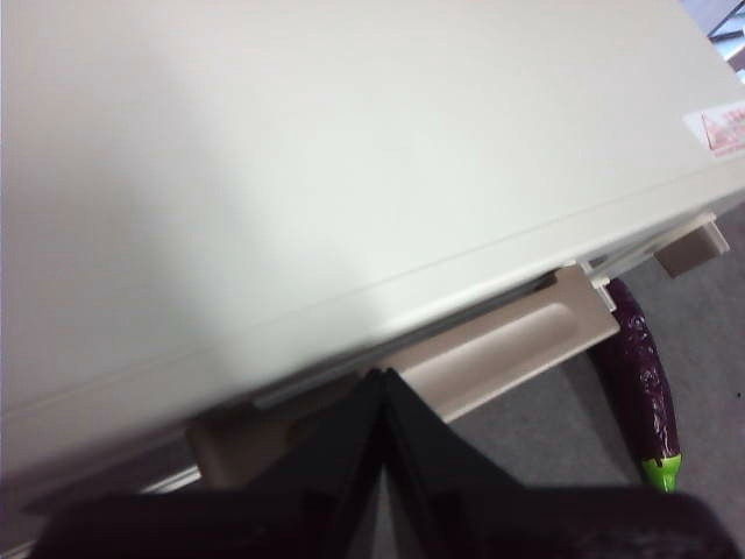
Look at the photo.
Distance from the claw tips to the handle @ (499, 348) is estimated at 4.6 centimeters.
